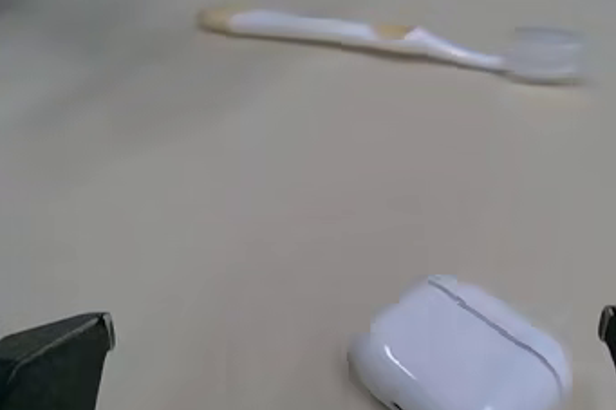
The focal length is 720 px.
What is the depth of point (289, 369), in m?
0.205
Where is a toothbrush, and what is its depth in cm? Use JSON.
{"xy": [544, 53], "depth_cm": 31.7}
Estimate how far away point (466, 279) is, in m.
0.227
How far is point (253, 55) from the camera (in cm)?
33.4
